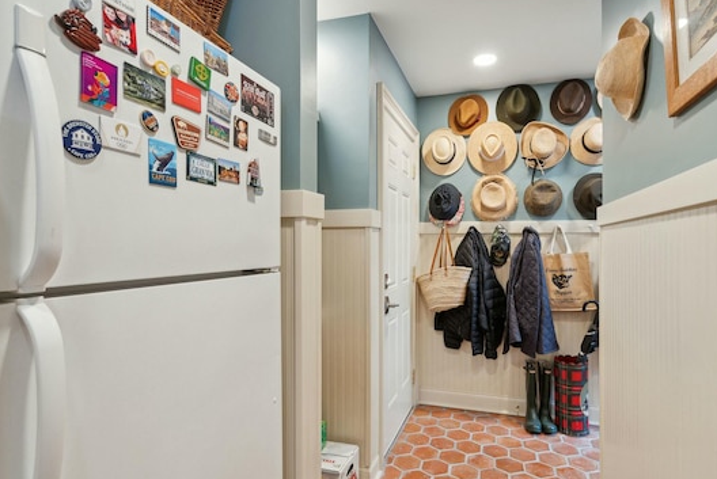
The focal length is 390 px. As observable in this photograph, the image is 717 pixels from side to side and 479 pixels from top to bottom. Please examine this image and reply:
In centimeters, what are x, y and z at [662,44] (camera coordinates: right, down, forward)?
(92, -59, 112)

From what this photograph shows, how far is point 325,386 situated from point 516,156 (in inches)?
79.4

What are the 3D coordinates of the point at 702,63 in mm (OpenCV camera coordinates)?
(818, -419, 873)

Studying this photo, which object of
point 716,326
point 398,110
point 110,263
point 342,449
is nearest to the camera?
point 110,263

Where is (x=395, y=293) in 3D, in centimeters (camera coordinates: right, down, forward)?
(24, 34, 243)

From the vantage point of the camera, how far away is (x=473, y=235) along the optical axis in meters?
2.72

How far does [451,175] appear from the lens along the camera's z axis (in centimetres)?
291

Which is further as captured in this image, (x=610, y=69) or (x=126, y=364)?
(x=610, y=69)

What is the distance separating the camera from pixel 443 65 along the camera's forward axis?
2515 millimetres

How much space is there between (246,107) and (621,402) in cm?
166

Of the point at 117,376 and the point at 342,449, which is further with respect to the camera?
the point at 342,449

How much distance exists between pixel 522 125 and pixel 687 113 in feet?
6.06

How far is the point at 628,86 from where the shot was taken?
50.0 inches

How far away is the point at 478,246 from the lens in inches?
106

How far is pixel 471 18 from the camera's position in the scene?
6.65 ft

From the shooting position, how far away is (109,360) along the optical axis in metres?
0.65

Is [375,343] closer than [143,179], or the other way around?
[143,179]

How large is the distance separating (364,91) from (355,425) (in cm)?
169

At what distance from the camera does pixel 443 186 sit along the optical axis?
2.87 meters

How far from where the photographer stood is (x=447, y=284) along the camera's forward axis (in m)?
2.65

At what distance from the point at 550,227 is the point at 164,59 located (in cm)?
253

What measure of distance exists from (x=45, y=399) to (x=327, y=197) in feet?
5.24

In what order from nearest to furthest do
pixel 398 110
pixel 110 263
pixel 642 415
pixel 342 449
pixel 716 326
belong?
pixel 110 263, pixel 716 326, pixel 642 415, pixel 342 449, pixel 398 110
